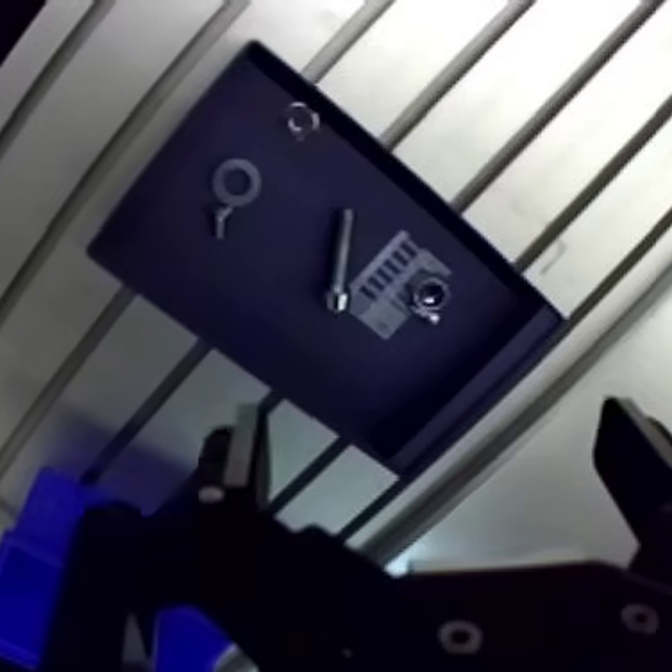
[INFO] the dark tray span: 214 mm
